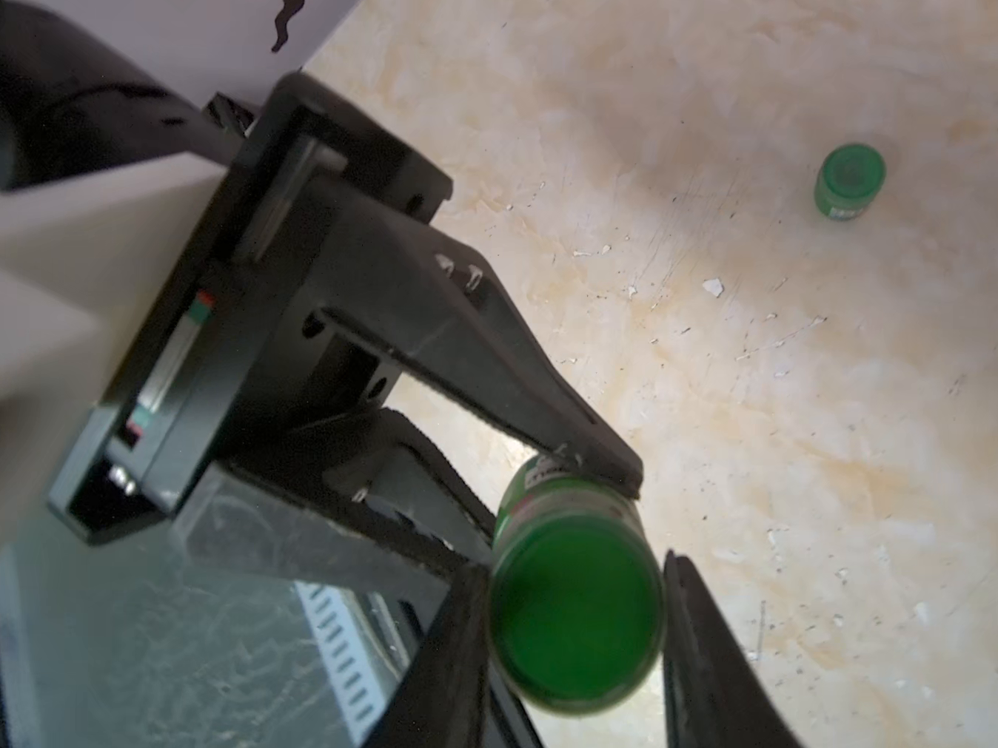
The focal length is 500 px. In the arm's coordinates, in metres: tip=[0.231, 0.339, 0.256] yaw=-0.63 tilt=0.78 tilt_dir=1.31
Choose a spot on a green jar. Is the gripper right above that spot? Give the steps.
Green jar: pixel (578, 590)
Going straight down, the gripper lands at: (698, 488)
Error right in the picture ≈ 0.004 m
Error up in the picture ≈ 0.002 m
Picture right, in the arm's axes = (cos(yaw), sin(yaw)) = (cos(-0.63), sin(-0.63)) = (0.808, -0.589)
Picture up, in the arm's axes = (-sin(yaw), cos(yaw)) = (0.589, 0.808)
Move = error right × picture right + error up × picture up = 0.004 × (0.808, -0.589) + 0.002 × (0.589, 0.808) = (0.004, -0.001) m
Goal = tip + move = (0.231, 0.339) + (0.004, -0.001) = (0.235, 0.338) m
Length of the move = √(0.004² + (-0.001)²) = 0.004 m
Lined up (within 0.02 m)? 0.004 < 0.02, so yes
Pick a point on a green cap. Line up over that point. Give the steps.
Green cap: pixel (854, 170)
Going straight down, the gripper lands at: (698, 488)
Error right in the picture ≈ 0.100 m
Error up in the picture ≈ 0.167 m
Picture right, in the arm's axes = (cos(yaw), sin(yaw)) = (cos(-0.63), sin(-0.63)) = (0.808, -0.589)
Picture up, in the arm's axes = (-sin(yaw), cos(yaw)) = (0.589, 0.808)
Move = error right × picture right + error up × picture up = 0.100 × (0.808, -0.589) + 0.167 × (0.589, 0.808) = (0.179, 0.076) m
Goal = tip + move = (0.231, 0.339) + (0.179, 0.076) = (0.410, 0.415) m
Length of the move = √(0.179² + 0.076²) = 0.194 m
Lined up before moving (within 0.02 m)? 0.194 ≥ 0.02, so no
